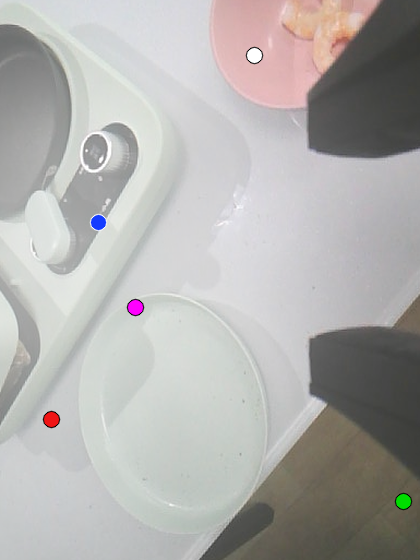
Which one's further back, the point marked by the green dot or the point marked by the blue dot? the point marked by the green dot
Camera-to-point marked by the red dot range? 53.3 centimetres
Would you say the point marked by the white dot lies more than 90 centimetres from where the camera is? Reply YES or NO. NO
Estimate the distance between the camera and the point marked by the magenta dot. 45.4 centimetres
